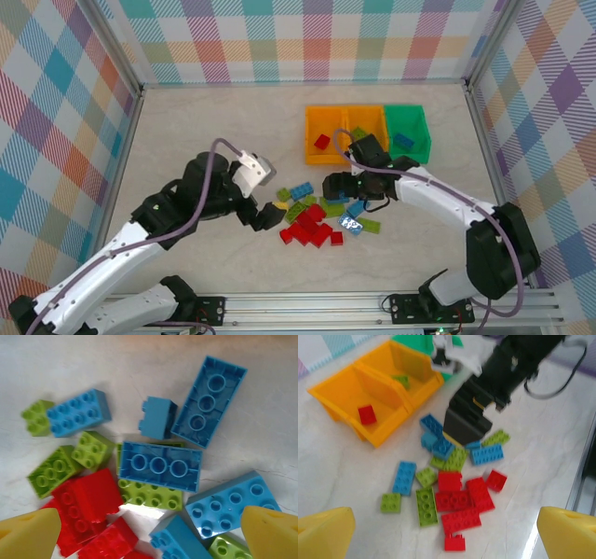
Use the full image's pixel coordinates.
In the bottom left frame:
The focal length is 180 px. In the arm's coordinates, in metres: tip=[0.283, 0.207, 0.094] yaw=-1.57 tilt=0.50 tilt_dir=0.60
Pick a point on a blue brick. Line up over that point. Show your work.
Blue brick: pixel (160, 466)
Going straight down, the gripper lands at: (168, 490)
Gap right in the picture ≈ -0.007 m
Gap up in the picture ≈ 0.017 m
Picture right, in the arm's axes = (cos(yaw), sin(yaw)) = (cos(-1.57), sin(-1.57)) = (0.001, -1.000)
Picture up, in the arm's axes = (-sin(yaw), cos(yaw)) = (1.000, 0.001)
Move = gap right * picture right + gap up * picture up = -0.007 * (0.001, -1.000) + 0.017 * (1.000, 0.001) = (0.017, 0.007) m
Goal = tip + move = (0.283, 0.207) + (0.017, 0.007) = (0.300, 0.214) m
Length of the move = sqrt(0.017^2 + 0.007^2) = 0.018 m
Lined up to begin with (within 0.02 m)? 0.018 < 0.02, so yes
